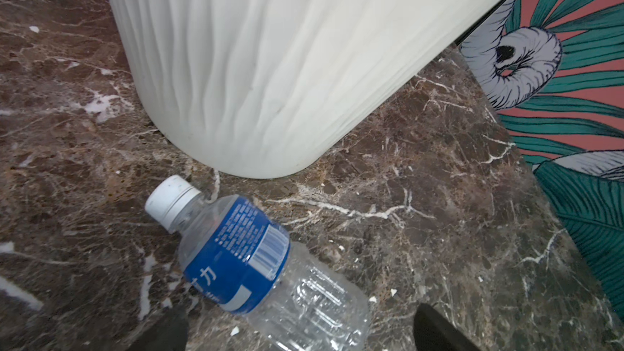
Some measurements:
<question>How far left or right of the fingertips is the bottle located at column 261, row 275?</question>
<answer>Left by 2.1 centimetres.</answer>
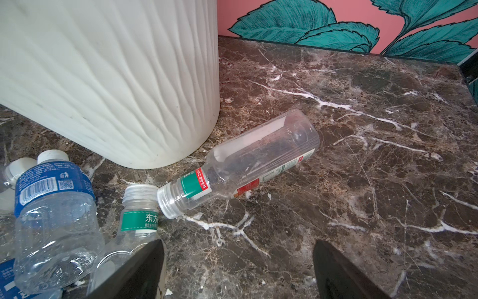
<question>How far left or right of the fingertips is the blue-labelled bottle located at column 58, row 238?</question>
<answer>Left by 16.2 centimetres.</answer>
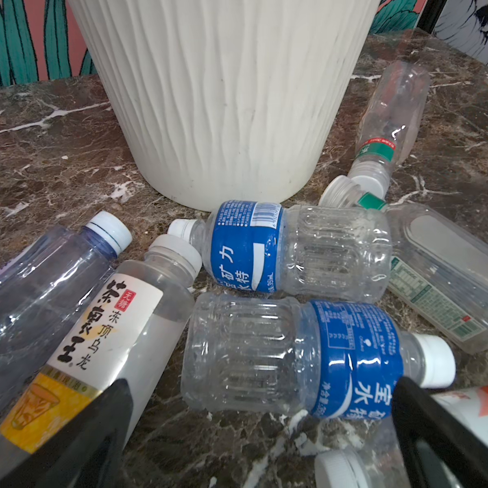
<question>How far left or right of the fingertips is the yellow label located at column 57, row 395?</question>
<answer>Left by 9.4 centimetres.</answer>
